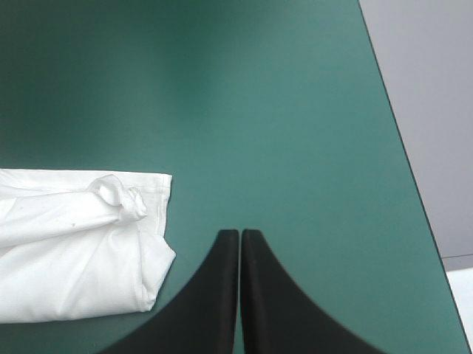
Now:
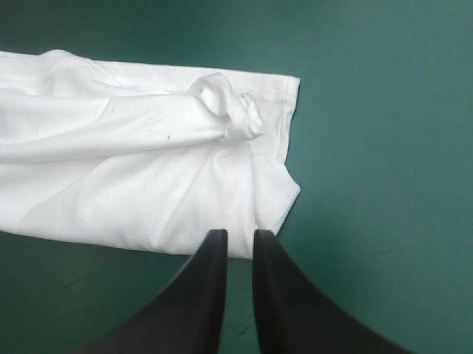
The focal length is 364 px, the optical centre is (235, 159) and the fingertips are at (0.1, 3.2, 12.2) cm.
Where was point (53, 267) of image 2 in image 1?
out of view
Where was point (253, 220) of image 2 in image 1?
[141, 279]
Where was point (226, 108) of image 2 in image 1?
[119, 200]
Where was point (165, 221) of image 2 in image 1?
[68, 291]
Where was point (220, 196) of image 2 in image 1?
[115, 264]
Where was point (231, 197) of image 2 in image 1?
[123, 264]
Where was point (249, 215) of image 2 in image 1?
[137, 276]
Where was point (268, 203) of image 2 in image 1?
[152, 266]
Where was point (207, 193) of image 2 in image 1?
[103, 263]
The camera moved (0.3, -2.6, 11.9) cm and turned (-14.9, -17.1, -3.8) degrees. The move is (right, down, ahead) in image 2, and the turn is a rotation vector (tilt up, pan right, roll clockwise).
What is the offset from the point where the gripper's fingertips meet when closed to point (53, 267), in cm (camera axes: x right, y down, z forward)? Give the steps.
Same point in image 1: out of view, so can't triangulate
Estimated depth ≈ 29.1 cm
Right of the camera ≈ -14.4 cm
Down from the camera ≈ 8.5 cm
Offset = (right, down, depth) − fingertips = (-14.4, 8.5, 29.1) − (0.1, 3.2, 12.2) = (-14.5, 5.3, 16.9) cm
Would closing now pinch that exact spot? no
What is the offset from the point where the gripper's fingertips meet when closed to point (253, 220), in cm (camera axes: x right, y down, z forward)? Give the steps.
Same point in image 1: (141, 279)
Lens distortion: small
With the camera's turn undone = (141, 279) rotated by (14.9, 17.1, 3.8) degrees = (250, 175)
Shift in y = 175 − 220 = -45 px
Pixels from centre = 175 − 159 = 16 px
Depth = (focal length × move down − pixels from centre × move ahead) ÷ shift = (364 × (-2.6) − 16 × 11.9) ÷ (-45) = (-946.4 − 190.4) ÷ (-45) = -1136.8 ÷ (-45) = 25.3 cm
Right of the camera = (x − centre x) × depth ÷ focal length = (253 − 235) × 25.3 ÷ 364 = 1.3 cm
Down from the camera = (y − centre y) × depth ÷ focal length = (220 − 159) × 25.3 ÷ 364 = 4.2 cm
Offset = (right, down, depth) − fingertips = (1.3, 4.2, 25.3) − (0.1, 3.2, 12.2) = (1.2, 1.0, 13.1) cm
Would closing now pinch that exact spot? no
